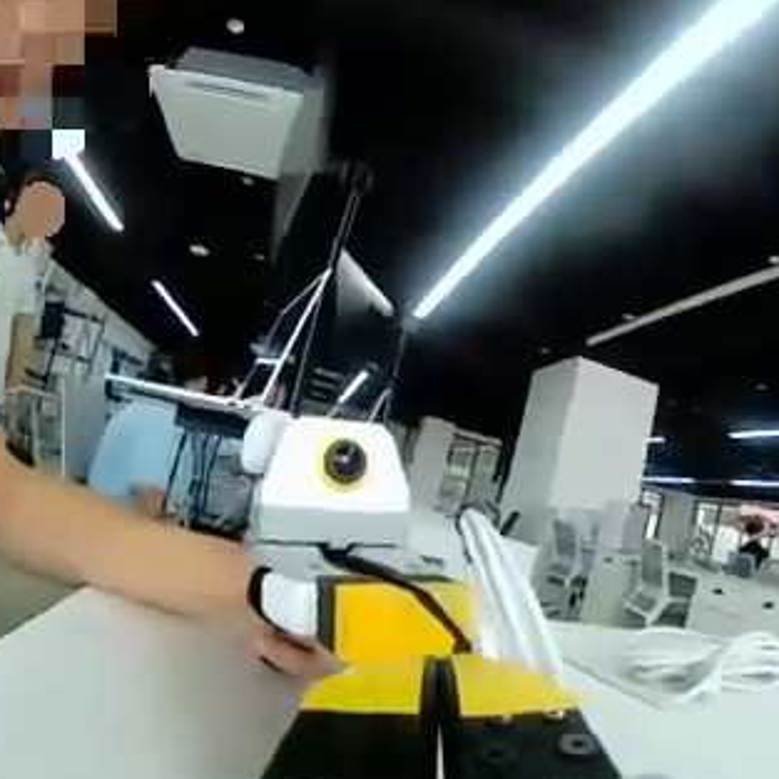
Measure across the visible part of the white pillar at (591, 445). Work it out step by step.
Real span ~ 132.2 cm
Endpoints: (522, 429), (645, 459)
Span in pixels = sqrt((645 - 522)**2 + (459 - 429)**2) = 127 px
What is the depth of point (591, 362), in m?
5.112
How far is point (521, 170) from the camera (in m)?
2.884
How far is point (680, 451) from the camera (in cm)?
563.3
